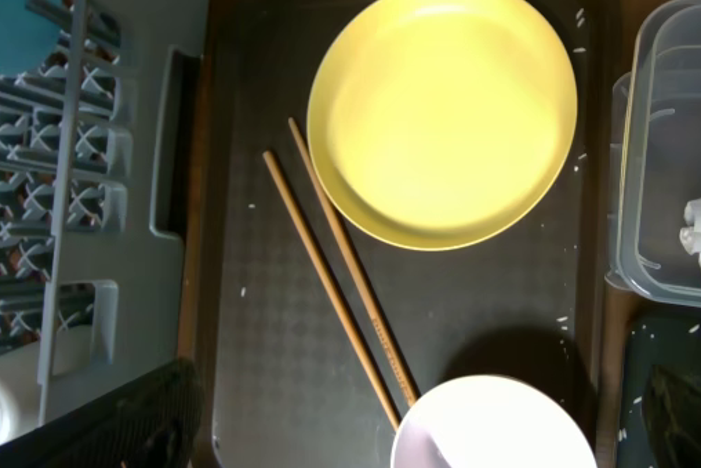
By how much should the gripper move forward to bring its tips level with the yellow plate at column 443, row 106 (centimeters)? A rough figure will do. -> 26 cm
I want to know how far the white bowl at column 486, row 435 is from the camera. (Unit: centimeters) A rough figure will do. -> 30 cm
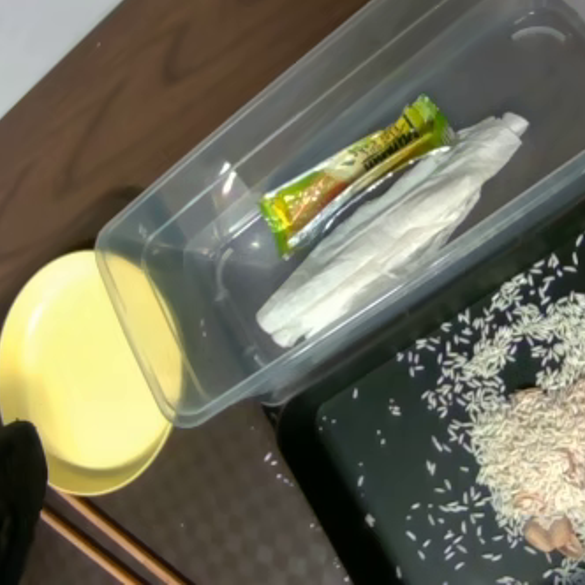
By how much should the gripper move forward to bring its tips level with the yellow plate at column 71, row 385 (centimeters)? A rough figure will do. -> 31 cm
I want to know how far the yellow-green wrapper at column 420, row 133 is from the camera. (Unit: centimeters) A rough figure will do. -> 35 cm
